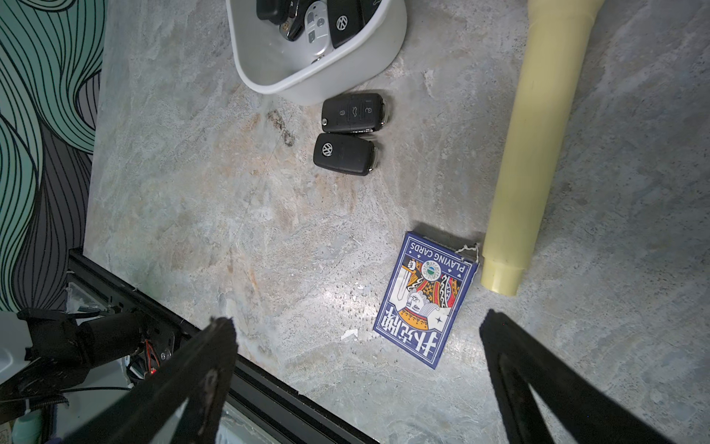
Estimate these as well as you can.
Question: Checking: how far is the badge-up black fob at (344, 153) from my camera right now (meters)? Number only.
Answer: 0.249

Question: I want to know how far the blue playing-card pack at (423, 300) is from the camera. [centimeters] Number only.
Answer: 20.5

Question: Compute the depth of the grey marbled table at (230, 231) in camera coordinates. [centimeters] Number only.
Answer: 32.8

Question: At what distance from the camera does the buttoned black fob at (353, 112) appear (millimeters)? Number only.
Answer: 245

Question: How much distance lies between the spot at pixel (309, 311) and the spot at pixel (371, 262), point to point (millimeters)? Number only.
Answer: 88

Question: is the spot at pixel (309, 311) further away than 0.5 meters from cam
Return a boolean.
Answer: false

